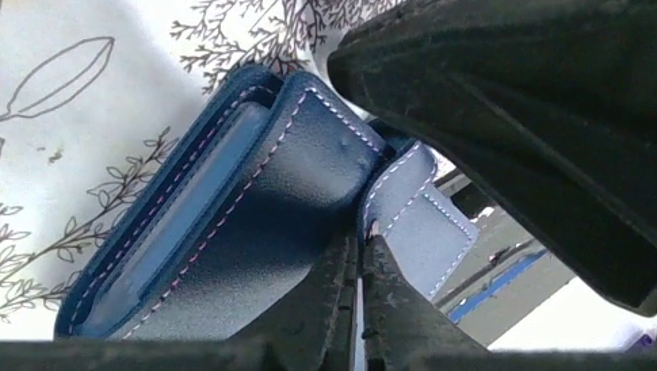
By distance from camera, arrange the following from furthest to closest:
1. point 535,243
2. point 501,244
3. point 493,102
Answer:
point 535,243 → point 501,244 → point 493,102

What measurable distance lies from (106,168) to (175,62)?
0.025 metres

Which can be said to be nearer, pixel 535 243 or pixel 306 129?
pixel 306 129

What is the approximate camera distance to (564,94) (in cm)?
8.9

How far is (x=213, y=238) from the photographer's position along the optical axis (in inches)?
4.84

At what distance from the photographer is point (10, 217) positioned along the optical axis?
111 millimetres

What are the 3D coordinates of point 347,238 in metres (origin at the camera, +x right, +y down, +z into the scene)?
(0.005, 0.012, 0.135)

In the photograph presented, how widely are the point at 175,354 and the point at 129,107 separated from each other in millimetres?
86

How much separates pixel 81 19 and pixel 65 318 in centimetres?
6.4

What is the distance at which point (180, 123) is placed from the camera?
0.121 metres

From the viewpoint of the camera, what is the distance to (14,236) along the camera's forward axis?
0.114 metres

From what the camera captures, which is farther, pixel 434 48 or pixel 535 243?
pixel 535 243

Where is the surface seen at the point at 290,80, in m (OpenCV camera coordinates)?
(-0.008, -0.022, 0.122)

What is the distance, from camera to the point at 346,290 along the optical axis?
0.339 feet

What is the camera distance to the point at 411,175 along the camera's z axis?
0.502ft

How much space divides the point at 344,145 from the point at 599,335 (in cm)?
40.5

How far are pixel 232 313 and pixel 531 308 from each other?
22.6 centimetres

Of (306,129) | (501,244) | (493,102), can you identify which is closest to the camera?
(493,102)

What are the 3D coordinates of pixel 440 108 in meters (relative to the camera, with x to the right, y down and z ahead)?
(0.022, -0.015, 0.114)

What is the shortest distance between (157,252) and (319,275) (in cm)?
3.6

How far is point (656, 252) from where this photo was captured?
0.315 feet

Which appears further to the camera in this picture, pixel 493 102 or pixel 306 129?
pixel 306 129

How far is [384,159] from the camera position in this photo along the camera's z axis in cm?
14.5
